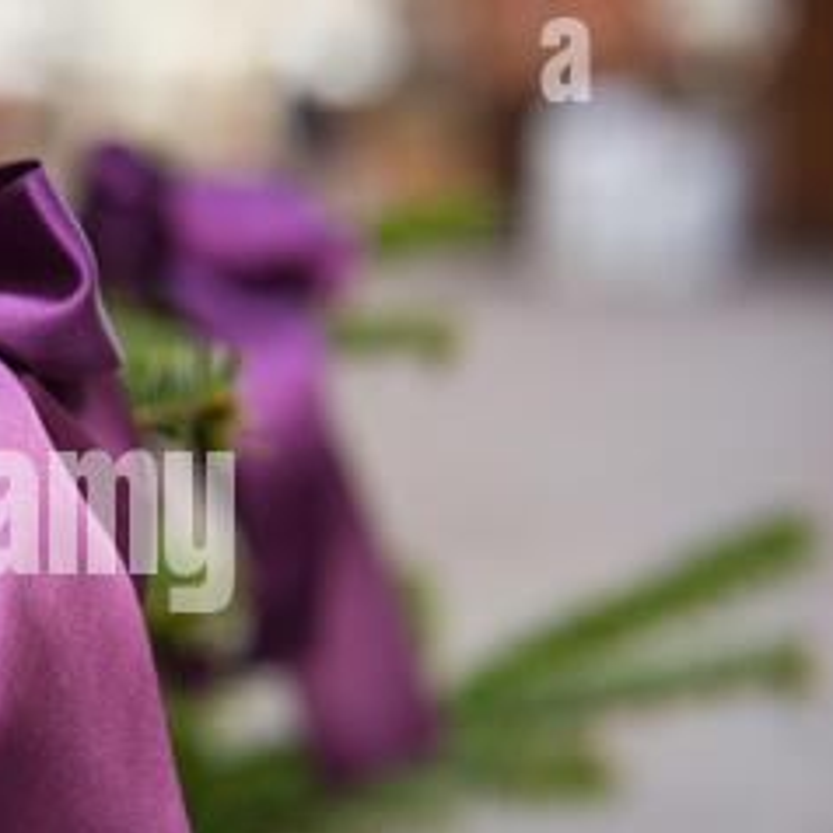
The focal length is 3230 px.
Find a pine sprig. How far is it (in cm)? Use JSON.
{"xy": [645, 607], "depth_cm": 113.2}
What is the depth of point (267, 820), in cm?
114.3
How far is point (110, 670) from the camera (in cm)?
66.7
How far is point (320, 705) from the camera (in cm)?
109.4
